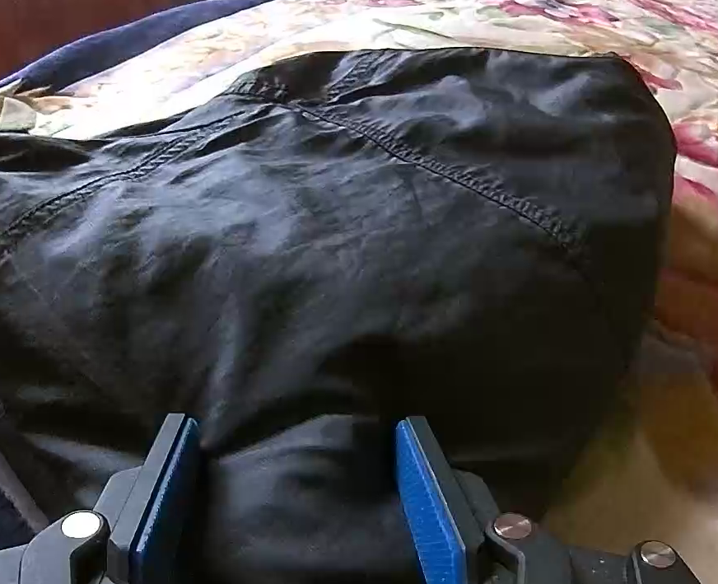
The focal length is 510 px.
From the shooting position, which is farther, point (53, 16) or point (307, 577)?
point (53, 16)

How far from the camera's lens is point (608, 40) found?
444mm

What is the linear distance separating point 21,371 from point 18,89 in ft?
1.431

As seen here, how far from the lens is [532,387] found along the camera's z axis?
12.5cm

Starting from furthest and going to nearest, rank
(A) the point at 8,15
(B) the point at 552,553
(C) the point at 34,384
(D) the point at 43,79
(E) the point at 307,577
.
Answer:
(A) the point at 8,15 > (D) the point at 43,79 > (C) the point at 34,384 > (E) the point at 307,577 > (B) the point at 552,553

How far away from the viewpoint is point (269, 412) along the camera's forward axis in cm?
11.0

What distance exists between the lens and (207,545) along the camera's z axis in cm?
9.1

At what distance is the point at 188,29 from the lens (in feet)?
1.733

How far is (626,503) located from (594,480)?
0.015 metres

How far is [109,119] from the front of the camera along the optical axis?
36.1cm

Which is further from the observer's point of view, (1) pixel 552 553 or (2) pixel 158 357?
(2) pixel 158 357

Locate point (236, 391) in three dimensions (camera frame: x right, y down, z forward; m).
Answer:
(-0.028, 0.023, 0.113)

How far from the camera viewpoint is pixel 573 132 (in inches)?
6.60

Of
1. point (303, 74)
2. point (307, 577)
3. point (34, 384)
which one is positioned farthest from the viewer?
point (303, 74)

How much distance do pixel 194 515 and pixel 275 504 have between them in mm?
19

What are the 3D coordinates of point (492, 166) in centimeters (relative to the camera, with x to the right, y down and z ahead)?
(4.4, -4.1, 15.8)

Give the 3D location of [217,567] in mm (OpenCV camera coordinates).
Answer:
(-27, 56, 89)

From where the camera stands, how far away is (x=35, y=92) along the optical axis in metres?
0.404

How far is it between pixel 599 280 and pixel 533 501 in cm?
6.3

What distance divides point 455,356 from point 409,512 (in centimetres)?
4.1

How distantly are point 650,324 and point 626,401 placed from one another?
0.157 feet

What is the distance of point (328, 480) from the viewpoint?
0.329 feet
